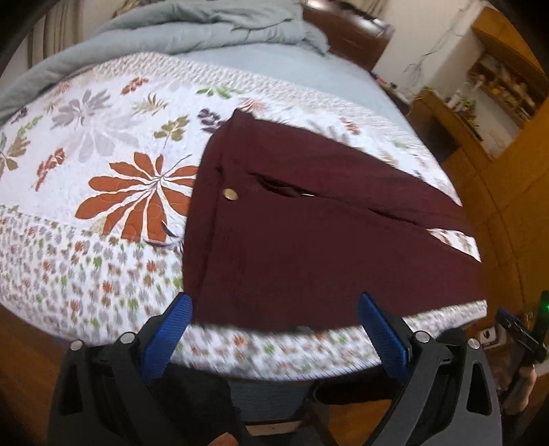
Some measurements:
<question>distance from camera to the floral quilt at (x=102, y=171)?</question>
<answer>8.5 in</answer>
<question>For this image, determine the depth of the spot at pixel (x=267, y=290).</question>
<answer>8.8 in</answer>
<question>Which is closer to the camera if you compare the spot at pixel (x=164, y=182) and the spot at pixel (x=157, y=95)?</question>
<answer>the spot at pixel (x=164, y=182)</answer>
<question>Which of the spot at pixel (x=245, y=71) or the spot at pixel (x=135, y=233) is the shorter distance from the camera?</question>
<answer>the spot at pixel (x=135, y=233)</answer>
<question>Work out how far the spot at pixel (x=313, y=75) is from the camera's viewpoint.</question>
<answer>28.4 in</answer>
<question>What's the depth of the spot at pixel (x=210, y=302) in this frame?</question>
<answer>7.7 in</answer>
